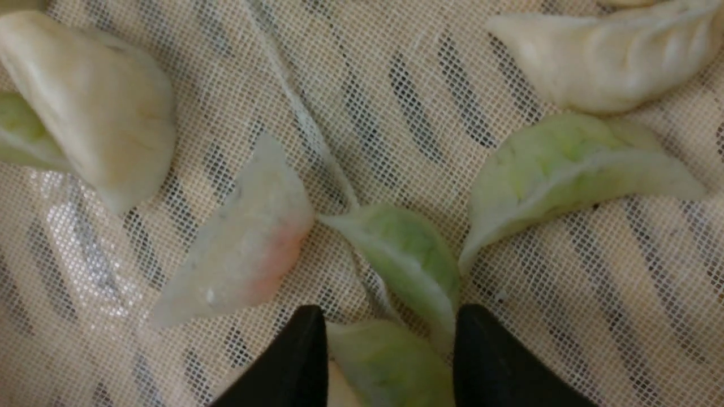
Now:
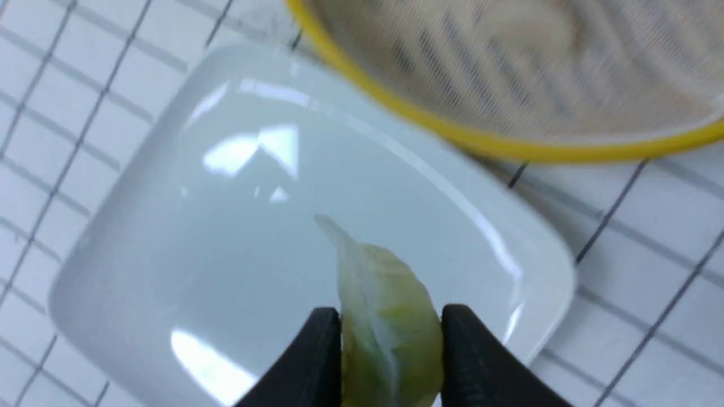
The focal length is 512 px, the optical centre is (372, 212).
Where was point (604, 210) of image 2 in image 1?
out of view
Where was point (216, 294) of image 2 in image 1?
out of view
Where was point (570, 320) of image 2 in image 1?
out of view
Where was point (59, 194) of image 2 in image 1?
out of view
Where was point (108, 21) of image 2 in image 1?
out of view
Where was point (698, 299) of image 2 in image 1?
out of view
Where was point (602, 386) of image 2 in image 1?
out of view
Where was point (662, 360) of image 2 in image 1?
out of view
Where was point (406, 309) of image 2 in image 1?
moved
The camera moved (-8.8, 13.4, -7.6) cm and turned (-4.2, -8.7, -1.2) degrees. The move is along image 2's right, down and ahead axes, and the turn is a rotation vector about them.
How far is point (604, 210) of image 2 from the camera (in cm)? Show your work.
Same point in image 1: out of view, so can't triangulate
Depth ≈ 24.4 cm
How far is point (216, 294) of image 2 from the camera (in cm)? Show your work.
Same point in image 1: out of view, so can't triangulate
Depth ≈ 29.6 cm
